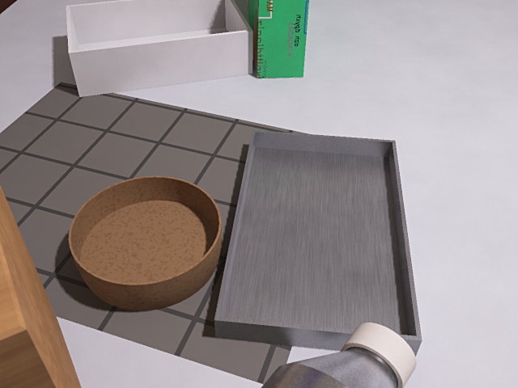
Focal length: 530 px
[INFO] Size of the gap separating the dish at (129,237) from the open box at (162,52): 5.7 inches
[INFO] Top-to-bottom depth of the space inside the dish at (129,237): 0.7 inches
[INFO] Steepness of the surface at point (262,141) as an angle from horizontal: 90 deg
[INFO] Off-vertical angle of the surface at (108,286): 1 deg
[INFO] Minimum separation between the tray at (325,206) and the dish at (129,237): 0.2 inches
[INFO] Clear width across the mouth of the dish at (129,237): 3.2 inches
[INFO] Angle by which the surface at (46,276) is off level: 0 deg
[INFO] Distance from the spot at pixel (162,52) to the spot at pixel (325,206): 7.8 inches
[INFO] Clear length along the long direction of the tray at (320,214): 6.2 inches
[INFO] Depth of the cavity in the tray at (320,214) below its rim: 0.5 inches
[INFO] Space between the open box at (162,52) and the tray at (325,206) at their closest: 4.1 inches
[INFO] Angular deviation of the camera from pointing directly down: 47 deg
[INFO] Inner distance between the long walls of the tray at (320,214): 3.8 inches
